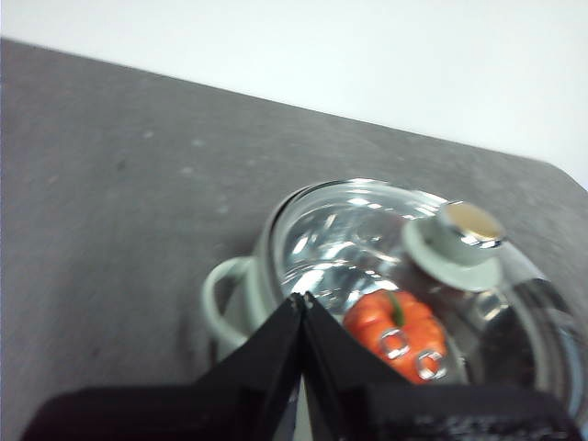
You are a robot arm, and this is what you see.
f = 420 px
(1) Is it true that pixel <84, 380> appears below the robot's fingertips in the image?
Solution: Yes.
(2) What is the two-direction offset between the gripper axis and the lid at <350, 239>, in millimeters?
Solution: 48 millimeters right, then 85 millimeters down.
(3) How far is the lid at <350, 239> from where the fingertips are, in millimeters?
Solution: Roughly 271 millimeters.
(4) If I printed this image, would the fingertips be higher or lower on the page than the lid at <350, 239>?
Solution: Lower.
